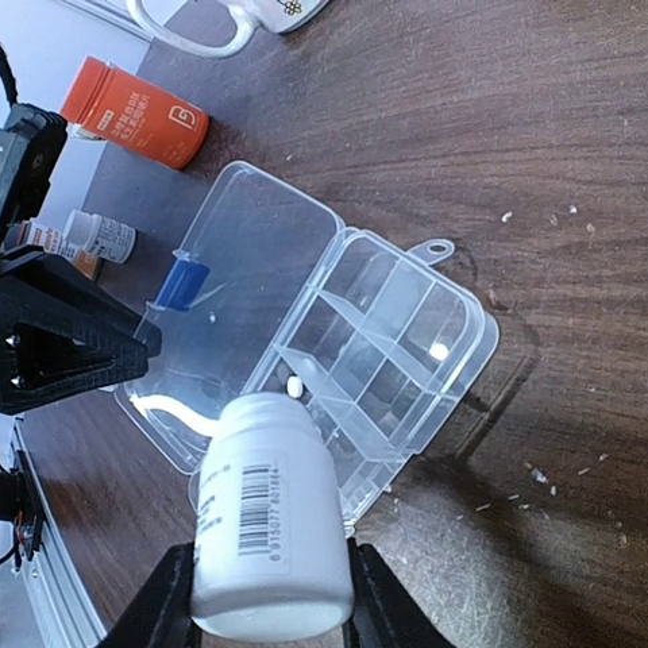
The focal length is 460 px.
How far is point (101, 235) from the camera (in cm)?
36.4
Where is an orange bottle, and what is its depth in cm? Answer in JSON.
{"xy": [115, 104], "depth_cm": 28.3}
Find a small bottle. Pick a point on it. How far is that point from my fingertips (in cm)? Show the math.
Where the fingertips would meet: at (271, 566), depth ≈ 9.2 cm
Small bottle: at (103, 236), depth ≈ 36.5 cm
Ahead = object depth - fingertip depth = 36.5 - 9.2 = 27.3 cm
Right of the fingertips ≈ -13.7 cm
Down from the fingertips ≈ -12.5 cm
Straight-line distance = sqrt(ahead^2 + right^2 + down^2) = sqrt(27.3^2 + (-13.7)^2 + (-12.5)^2) = 33.0 cm
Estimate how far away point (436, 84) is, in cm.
15.7
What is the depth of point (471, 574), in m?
0.101
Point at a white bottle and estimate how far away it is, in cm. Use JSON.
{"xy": [272, 550], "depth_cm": 7.2}
